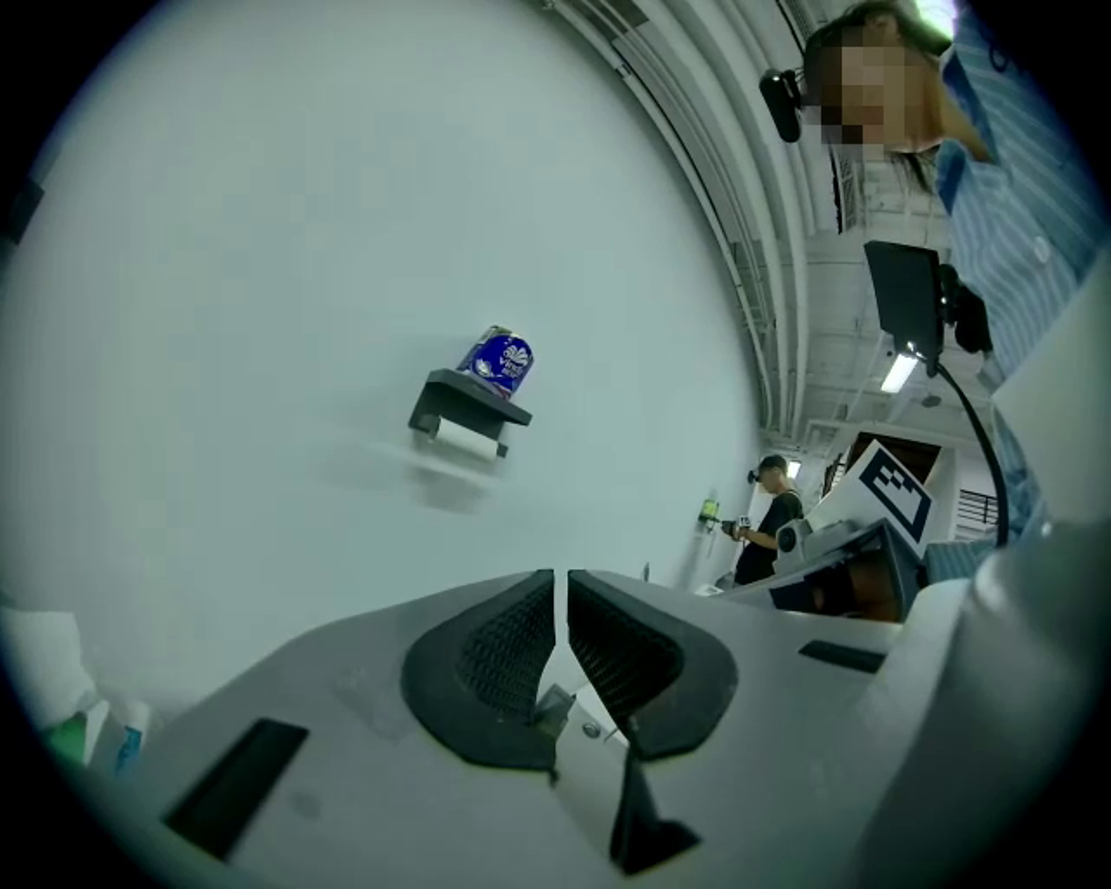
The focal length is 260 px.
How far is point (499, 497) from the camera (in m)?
0.535
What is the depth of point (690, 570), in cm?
171.7
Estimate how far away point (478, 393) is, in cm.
37.4
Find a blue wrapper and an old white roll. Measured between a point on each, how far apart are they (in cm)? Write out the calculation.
Blue wrapper: pixel (500, 363), depth ≈ 38.7 cm
Old white roll: pixel (466, 443), depth ≈ 37.2 cm
Offset across the image ≈ 13.2 cm
Depth offset = 38.7 − 37.2 = 1.5 cm
Distance = √(offset across the image² + depth offset²) = √(13.2² + 1.5²) = 13.3 cm
